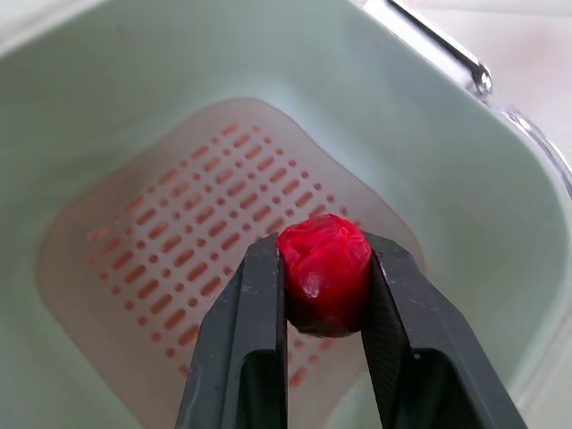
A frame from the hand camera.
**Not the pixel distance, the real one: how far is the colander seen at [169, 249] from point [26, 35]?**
The actual distance between the colander seen at [169, 249] and point [26, 35] is close to 84 mm.

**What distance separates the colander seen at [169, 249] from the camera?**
The photo places the colander seen at [169, 249] at a depth of 146 mm.

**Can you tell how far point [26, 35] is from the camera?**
The depth at point [26, 35] is 95 mm.

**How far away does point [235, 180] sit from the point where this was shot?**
Looking through the camera, point [235, 180] is about 157 mm away.

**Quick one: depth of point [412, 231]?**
The range from the camera to point [412, 231] is 149 mm.

